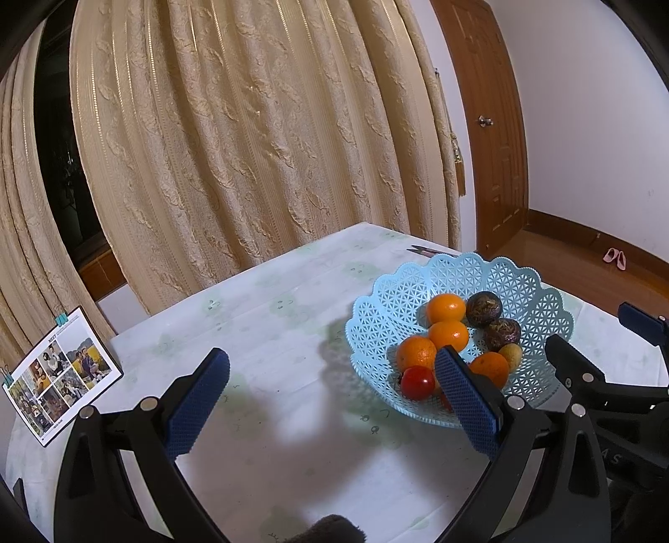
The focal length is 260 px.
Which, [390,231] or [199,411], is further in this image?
[390,231]

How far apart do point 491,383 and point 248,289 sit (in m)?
0.431

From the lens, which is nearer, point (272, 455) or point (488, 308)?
point (272, 455)

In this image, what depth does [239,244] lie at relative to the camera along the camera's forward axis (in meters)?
0.665

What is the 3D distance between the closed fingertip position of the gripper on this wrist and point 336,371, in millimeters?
141

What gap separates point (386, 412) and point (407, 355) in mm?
54

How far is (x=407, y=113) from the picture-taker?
73.1 cm

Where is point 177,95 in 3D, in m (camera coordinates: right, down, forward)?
(-0.420, -0.489, 0.473)

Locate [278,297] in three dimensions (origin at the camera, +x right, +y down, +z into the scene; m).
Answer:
(-0.086, 0.035, 0.406)

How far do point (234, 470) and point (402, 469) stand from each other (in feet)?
0.479

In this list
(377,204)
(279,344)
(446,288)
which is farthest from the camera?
(377,204)

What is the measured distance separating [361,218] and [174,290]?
0.623m

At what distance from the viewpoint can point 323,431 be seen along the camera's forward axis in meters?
0.197

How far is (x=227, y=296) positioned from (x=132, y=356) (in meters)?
0.228

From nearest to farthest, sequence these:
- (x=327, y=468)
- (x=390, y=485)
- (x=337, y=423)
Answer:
(x=390, y=485)
(x=327, y=468)
(x=337, y=423)

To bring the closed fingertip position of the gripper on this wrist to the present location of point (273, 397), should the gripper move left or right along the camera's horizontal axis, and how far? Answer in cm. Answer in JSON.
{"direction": "left", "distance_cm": 6.1}

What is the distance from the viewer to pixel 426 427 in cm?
17.5

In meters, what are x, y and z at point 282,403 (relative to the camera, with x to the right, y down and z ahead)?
(-0.050, 0.128, 0.233)

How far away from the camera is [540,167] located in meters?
1.506

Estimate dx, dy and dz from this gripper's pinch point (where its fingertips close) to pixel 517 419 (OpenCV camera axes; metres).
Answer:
(0.055, 0.008, -0.078)

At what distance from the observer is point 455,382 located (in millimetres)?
85

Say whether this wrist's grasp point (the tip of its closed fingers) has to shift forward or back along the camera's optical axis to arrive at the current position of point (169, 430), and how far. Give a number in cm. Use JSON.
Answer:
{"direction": "back", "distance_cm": 7.5}

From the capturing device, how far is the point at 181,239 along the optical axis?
1.772 ft

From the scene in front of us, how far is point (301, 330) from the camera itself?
1.073 feet

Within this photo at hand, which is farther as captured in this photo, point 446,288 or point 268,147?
point 268,147

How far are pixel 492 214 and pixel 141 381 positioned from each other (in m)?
1.896

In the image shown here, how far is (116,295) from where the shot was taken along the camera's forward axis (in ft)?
1.908
